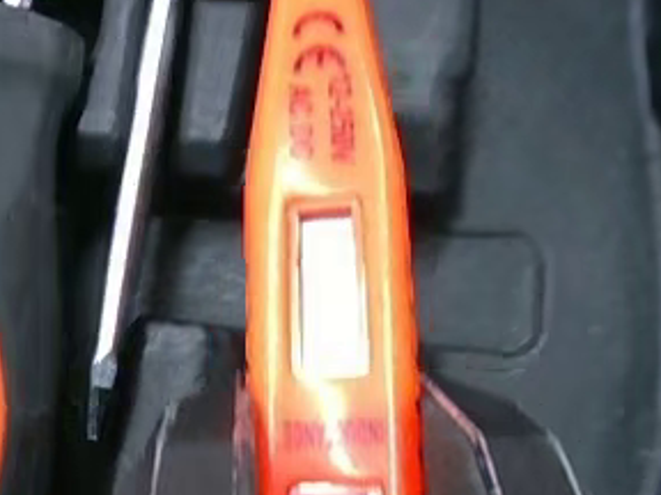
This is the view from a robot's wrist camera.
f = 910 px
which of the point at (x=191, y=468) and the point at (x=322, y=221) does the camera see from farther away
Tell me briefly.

That would be the point at (x=322, y=221).

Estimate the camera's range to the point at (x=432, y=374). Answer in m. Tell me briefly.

Looks like 0.095 m.

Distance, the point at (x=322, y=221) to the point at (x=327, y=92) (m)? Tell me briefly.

Around 0.016 m, point to point.

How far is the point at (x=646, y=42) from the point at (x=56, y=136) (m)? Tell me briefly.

roughly 0.088 m

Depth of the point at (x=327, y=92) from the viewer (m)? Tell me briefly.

It's 0.104 m away.

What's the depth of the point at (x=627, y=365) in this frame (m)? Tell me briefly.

0.129 m from the camera.

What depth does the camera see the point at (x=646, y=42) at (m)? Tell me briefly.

Close to 0.143 m.

